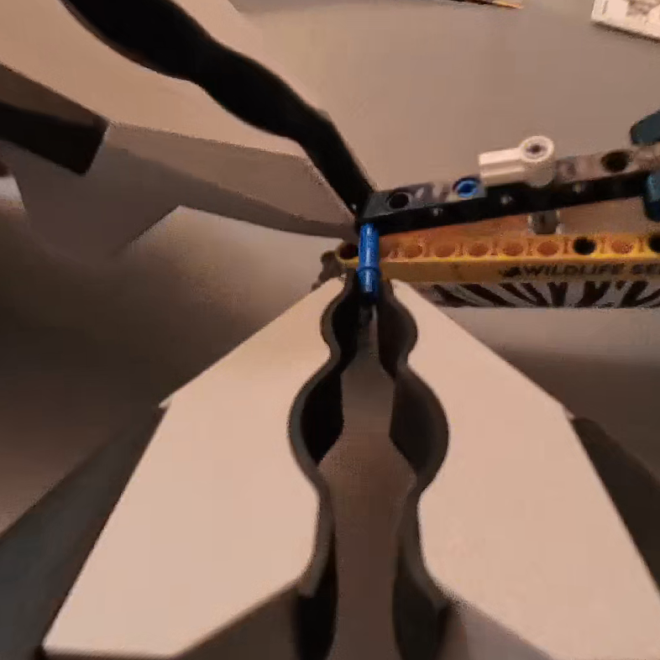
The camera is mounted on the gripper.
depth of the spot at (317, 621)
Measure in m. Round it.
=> about 0.07 m
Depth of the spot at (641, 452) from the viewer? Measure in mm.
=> about 181 mm
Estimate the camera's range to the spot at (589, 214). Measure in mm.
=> about 152 mm
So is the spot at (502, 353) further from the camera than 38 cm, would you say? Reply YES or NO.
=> NO
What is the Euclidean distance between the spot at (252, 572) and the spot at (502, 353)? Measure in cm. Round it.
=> about 14 cm
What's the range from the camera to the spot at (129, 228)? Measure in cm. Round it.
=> about 16 cm
